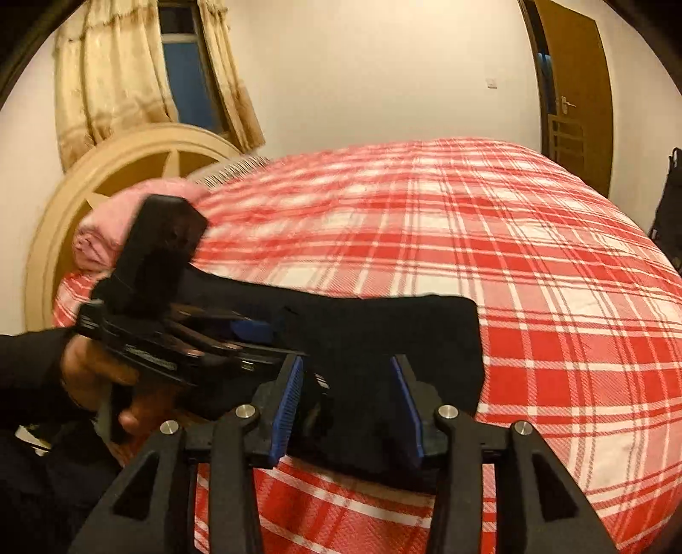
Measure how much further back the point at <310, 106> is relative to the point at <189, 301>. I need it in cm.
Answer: around 158.6cm
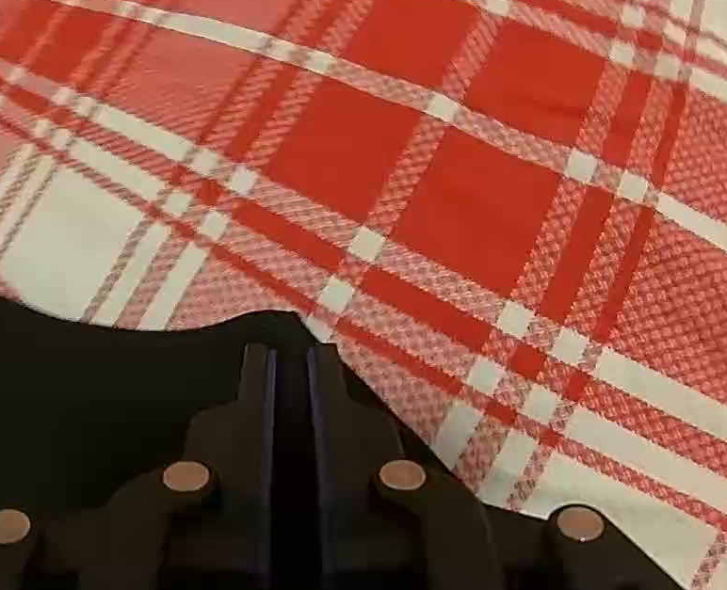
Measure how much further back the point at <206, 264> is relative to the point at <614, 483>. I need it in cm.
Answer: around 3.3cm
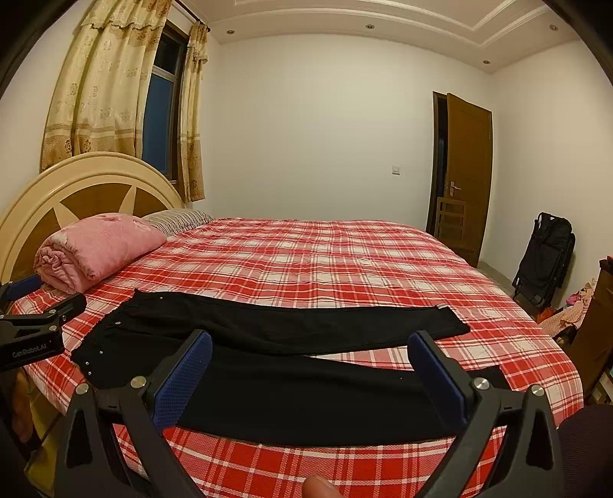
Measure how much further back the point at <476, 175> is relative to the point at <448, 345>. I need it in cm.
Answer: around 176.2cm
